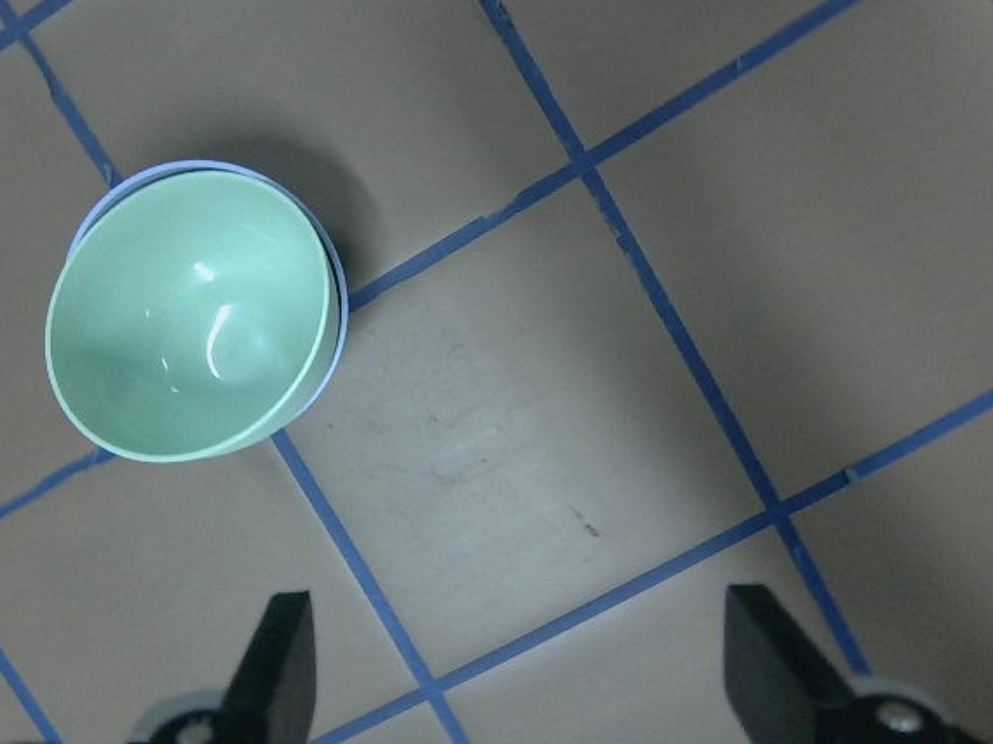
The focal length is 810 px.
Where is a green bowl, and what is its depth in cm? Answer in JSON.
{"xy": [194, 321], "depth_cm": 47.5}
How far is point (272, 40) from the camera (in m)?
0.465
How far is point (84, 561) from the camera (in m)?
0.515
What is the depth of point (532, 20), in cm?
45.5
